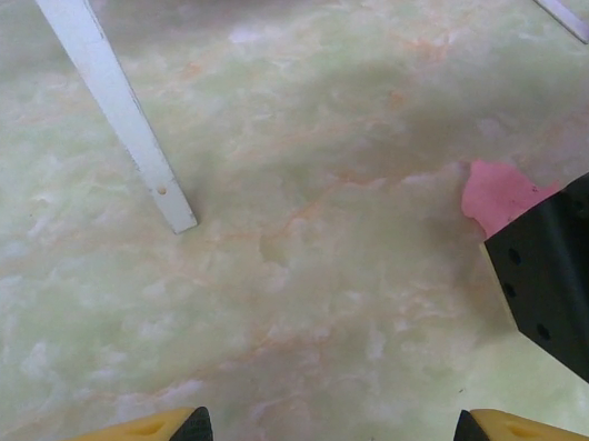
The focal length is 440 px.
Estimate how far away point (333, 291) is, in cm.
20.0
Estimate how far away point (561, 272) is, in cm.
12.1
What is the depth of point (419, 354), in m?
0.19
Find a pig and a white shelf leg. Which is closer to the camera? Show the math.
Pig: pixel (495, 196), depth ≈ 19.7 cm
White shelf leg: pixel (119, 111), depth ≈ 14.2 cm
Comparison: 14.2 < 19.7
Closer: white shelf leg
